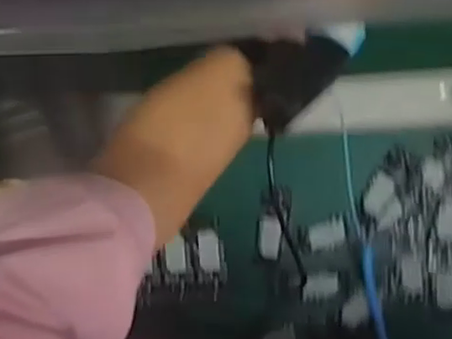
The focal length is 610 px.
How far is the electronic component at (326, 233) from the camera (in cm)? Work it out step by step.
Endpoints: (307, 233), (345, 233)
Physical size ≈ 3.4 cm
Size in the image = 345 − 307 = 38 px
Distance = focal length × physical size / size in the image = 610 × 3.4 / 38 = 54.6 cm
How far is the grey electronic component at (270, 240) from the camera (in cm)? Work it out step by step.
Endpoints: (270, 214), (268, 261)
Physical size ≈ 4.2 cm
Size in the image = √((270 − 268)² + (261 − 214)²) = 47 px
Distance = focal length × physical size / size in the image = 610 × 4.2 / 47 = 54.5 cm
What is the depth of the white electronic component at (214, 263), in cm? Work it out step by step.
Endpoints: (204, 228), (216, 299)
Physical size ≈ 6.1 cm
Size in the image = √((216 − 204)² + (299 − 228)²) = 72 px
Distance = focal length × physical size / size in the image = 610 × 6.1 / 72 = 51.7 cm
